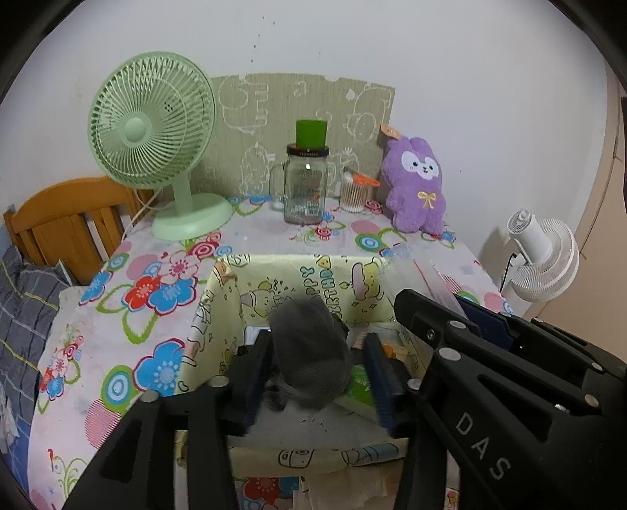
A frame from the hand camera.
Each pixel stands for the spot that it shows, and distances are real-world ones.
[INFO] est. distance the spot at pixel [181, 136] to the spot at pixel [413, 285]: 0.323 meters
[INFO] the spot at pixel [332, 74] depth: 0.366 meters
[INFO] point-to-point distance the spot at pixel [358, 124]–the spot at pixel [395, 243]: 0.274 meters
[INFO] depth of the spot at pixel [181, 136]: 0.246 meters
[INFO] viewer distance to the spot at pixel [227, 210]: 0.444 meters
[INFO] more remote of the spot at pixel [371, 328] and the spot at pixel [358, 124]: The spot at pixel [358, 124]
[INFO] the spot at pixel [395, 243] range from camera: 0.416 meters
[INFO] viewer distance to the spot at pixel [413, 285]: 0.129 meters
